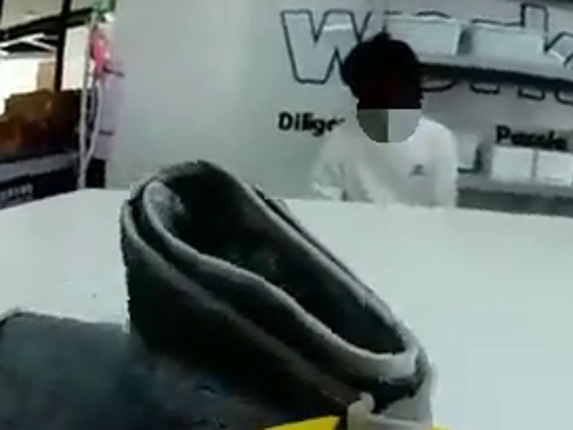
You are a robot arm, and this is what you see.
Prompt: Distance of point column 1, row 246 from the lens?
A. 55cm
B. 117cm
Response: A

Prompt: Distance of point column 460, row 135 from the lens?
A. 439cm
B. 881cm
C. 218cm
D. 1769cm
Response: C

Prompt: Distance of point column 418, row 326 from the lens?
A. 6cm
B. 11cm
C. 20cm
D. 36cm
Response: D

Prompt: Distance of point column 219, row 110 from the lens?
A. 260cm
B. 122cm
Response: A

Prompt: Distance of point column 521, row 202 from the lens?
A. 219cm
B. 461cm
Response: A

Prompt: Distance of point column 89, row 149 from the lens?
A. 254cm
B. 503cm
Response: A

Prompt: How much is the distance from point column 219, row 110 to point column 108, row 162?
A. 82cm
B. 118cm
C. 170cm
Response: A

